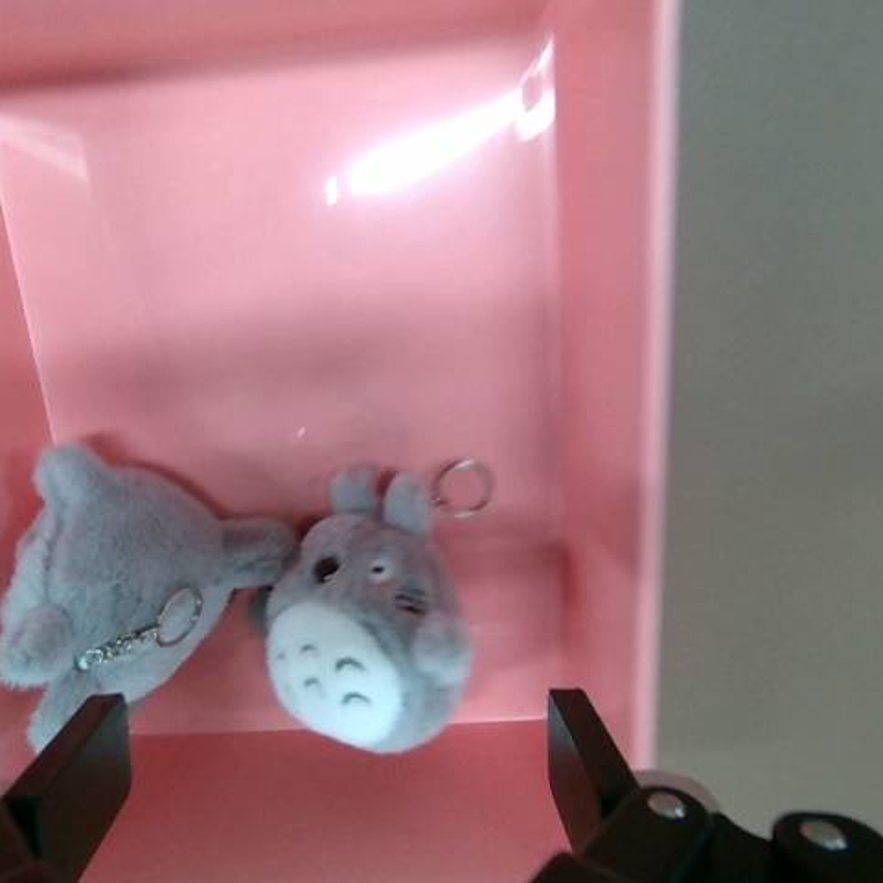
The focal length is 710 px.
Q1. Distance from the jaw tips to the grey plush toy at (363,620) along the approach axis?
A1. 0.099 m

Q2. The grey plush toy at (363,620) sideways from the fingers: how far?
A2. right: 0.004 m

